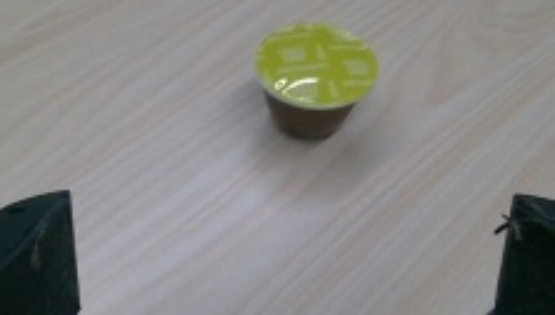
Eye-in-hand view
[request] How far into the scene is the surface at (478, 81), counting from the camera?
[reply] 30 cm
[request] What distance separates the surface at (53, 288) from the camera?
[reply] 8 cm
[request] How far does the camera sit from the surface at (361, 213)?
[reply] 24 cm
